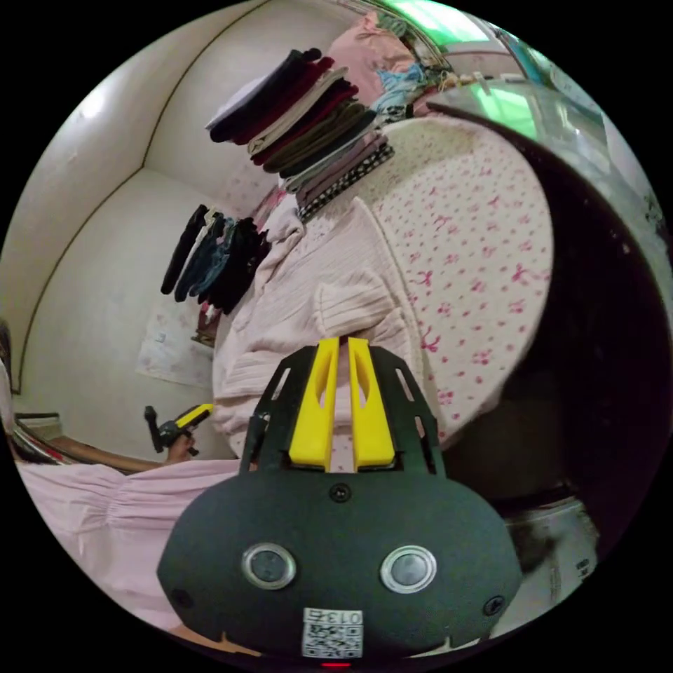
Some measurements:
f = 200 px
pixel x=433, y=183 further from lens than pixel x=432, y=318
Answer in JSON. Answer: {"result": true}
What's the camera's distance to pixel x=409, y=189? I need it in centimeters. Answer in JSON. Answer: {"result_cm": 33}
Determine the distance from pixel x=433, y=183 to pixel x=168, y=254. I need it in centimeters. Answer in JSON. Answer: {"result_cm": 279}
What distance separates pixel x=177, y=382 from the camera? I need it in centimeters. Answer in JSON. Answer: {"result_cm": 169}
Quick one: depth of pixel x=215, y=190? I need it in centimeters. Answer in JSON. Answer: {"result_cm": 210}
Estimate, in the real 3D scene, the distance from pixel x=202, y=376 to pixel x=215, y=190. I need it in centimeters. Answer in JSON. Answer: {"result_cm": 270}
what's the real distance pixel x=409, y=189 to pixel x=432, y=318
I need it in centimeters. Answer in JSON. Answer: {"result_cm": 31}
